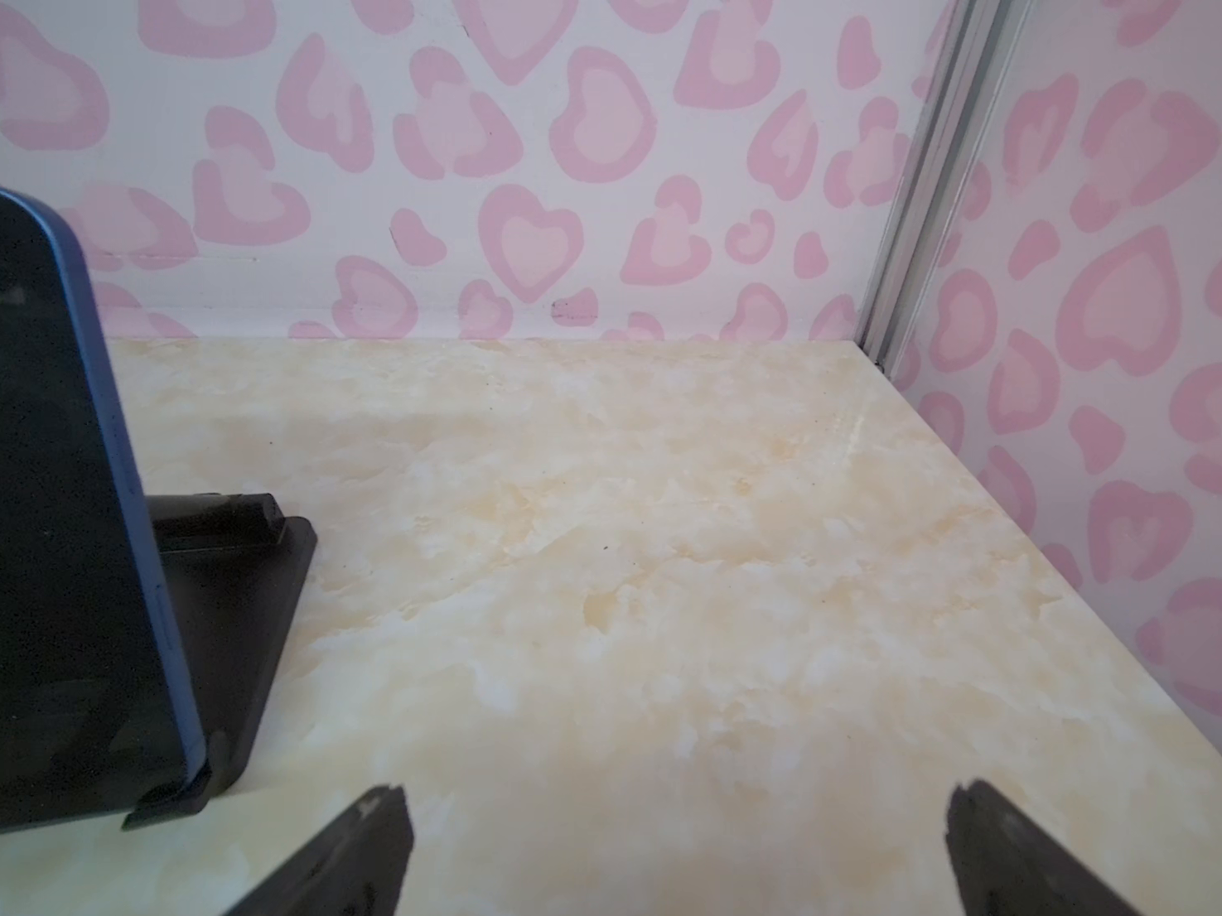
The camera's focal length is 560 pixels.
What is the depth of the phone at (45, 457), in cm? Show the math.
Real size ≈ 14.5 cm
Endpoints: (45, 207), (45, 821)
Size in the image = 821 - 207 = 614 px
Distance = focal length × real size / size in the image = 560 × 14.5 / 614 = 13.2 cm
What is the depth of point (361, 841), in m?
0.09
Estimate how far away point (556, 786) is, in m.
0.19
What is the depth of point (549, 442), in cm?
32.5
